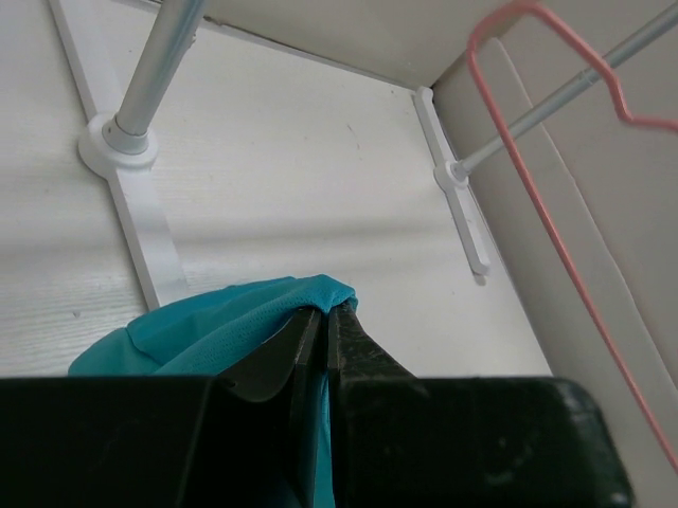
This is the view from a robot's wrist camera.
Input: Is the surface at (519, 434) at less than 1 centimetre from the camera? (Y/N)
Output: N.
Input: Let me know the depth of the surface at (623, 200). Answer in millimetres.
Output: 647 millimetres.
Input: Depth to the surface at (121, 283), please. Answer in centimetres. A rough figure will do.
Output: 33 centimetres.
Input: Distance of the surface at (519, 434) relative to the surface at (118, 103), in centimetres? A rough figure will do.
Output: 43 centimetres.
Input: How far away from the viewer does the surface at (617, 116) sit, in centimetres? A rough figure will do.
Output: 64 centimetres.
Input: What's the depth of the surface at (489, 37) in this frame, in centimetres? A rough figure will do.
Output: 77 centimetres.
